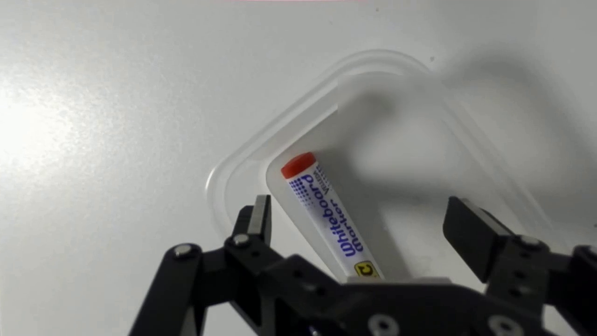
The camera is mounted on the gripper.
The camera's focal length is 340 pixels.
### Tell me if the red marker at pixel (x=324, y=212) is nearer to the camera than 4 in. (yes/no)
no

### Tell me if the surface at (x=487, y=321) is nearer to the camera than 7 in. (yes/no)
yes

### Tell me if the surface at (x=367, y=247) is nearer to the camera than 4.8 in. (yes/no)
no

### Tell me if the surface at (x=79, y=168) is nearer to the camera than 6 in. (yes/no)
no

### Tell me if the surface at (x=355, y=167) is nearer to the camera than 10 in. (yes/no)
yes

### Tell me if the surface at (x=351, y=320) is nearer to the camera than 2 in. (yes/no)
no

